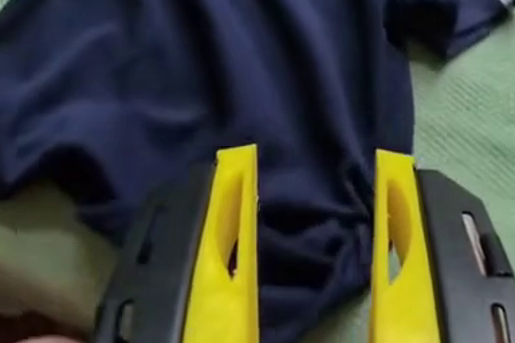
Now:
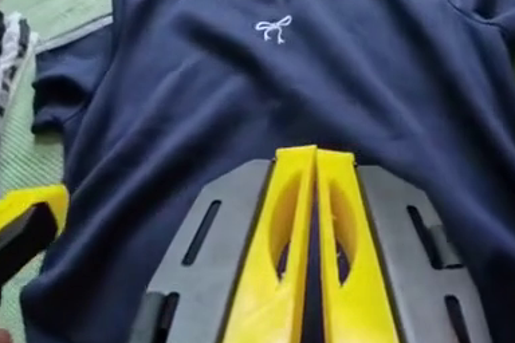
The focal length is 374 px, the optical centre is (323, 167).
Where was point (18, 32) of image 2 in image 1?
out of view
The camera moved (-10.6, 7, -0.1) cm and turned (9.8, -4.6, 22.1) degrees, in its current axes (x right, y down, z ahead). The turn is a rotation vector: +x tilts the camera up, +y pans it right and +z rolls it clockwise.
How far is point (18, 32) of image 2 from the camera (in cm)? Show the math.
In image 1: out of view, so can't triangulate
Estimated depth ≈ 44.2 cm
